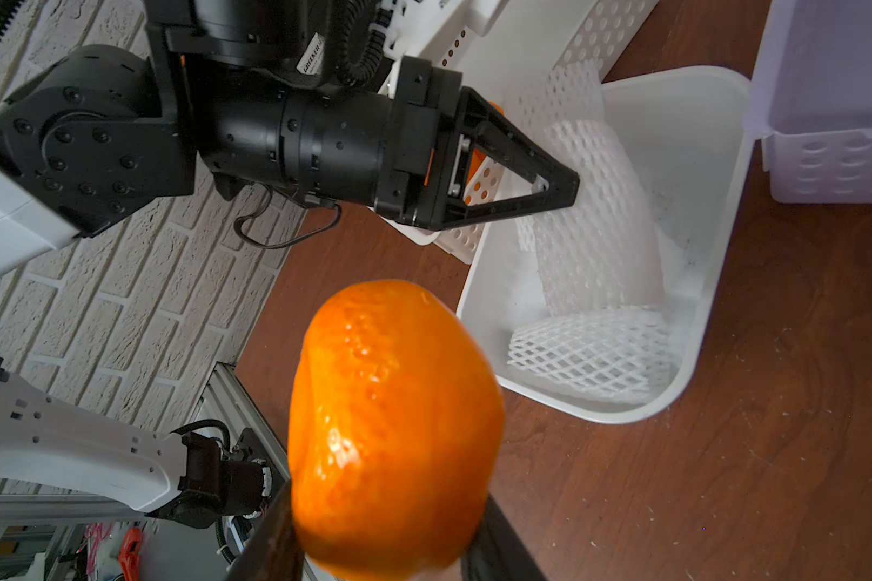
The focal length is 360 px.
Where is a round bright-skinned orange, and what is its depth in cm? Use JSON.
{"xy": [397, 402], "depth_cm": 7.1}
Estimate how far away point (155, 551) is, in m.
0.669
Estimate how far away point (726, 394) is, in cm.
23.3
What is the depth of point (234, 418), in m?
0.636
